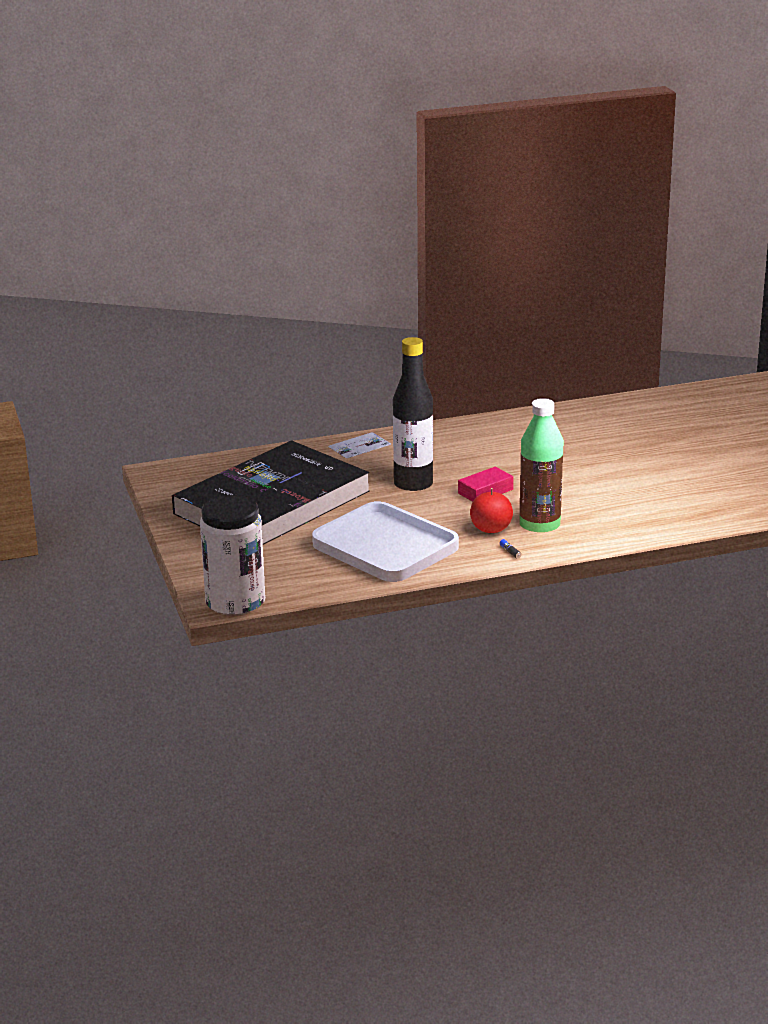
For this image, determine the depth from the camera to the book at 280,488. 273 cm.
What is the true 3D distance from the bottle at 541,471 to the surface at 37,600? 172 cm.
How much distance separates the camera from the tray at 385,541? 265 cm.
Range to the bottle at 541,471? 262 cm.
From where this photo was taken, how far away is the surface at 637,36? 481 cm.
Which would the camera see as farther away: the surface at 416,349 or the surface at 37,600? The surface at 37,600.
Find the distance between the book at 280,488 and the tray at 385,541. 19 cm.
